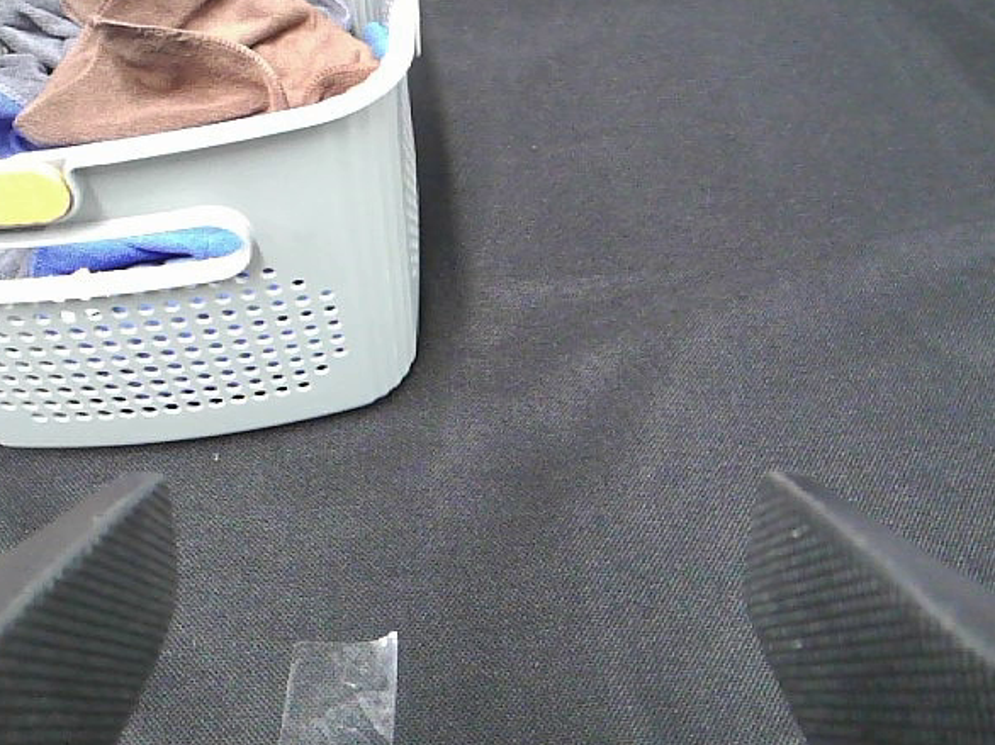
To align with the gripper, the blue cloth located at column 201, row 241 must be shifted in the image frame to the right.
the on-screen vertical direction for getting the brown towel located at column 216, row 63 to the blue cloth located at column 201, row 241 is down
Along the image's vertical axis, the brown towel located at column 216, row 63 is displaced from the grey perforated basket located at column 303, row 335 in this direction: up.
